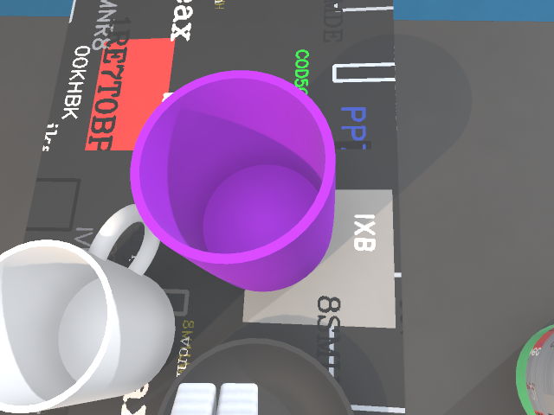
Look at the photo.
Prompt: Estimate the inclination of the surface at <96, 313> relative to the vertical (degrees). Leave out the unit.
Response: 90

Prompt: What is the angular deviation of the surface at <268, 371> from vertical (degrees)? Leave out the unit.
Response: 59

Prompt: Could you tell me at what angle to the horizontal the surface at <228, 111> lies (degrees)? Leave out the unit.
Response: 90

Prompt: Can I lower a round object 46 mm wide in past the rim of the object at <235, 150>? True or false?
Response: true

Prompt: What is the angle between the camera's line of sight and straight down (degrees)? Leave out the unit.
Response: 19

